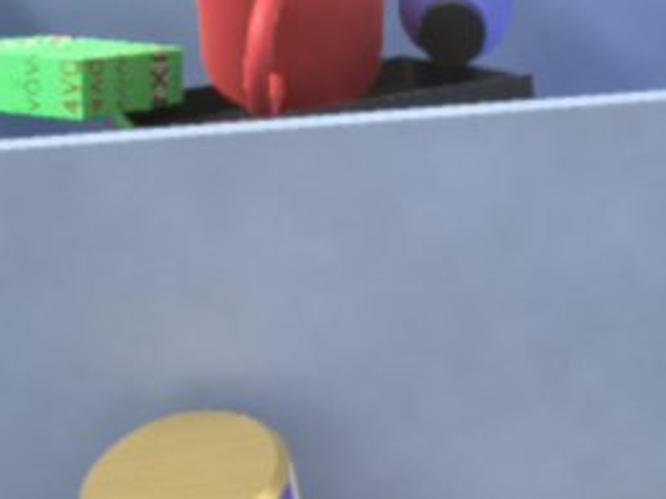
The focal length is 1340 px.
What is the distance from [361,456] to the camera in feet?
1.810

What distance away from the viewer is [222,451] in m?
0.502

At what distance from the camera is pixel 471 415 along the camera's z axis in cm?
53.7

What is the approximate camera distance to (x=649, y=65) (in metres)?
0.766

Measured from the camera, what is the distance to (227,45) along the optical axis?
2.030 ft

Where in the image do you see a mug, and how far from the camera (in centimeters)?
[289, 1], 58.4 centimeters

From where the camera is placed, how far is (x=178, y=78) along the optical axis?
0.694 metres

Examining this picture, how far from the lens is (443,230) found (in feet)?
1.606
